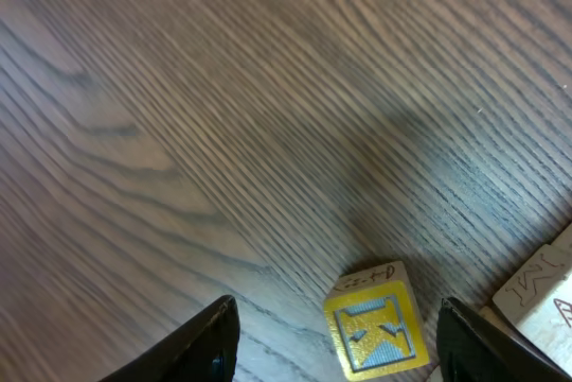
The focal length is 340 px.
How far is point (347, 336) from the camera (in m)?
0.118
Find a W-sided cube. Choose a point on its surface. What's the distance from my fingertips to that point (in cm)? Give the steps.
Where the fingertips would meet: at (335, 315), depth ~ 9.5 cm
W-sided cube: at (373, 317), depth ~ 11.6 cm
Forward = object depth - fingertip depth = 11.6 - 9.5 = 2.1 cm
Right of the fingertips ~ 1.3 cm
Down from the fingertips ~ 0.9 cm
Total distance = sqrt(forward**2 + right**2 + down**2) = sqrt(2.1**2 + 1.3**2 + 0.9**2) = 2.6 cm
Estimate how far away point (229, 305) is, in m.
0.088
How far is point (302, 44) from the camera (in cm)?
15.0
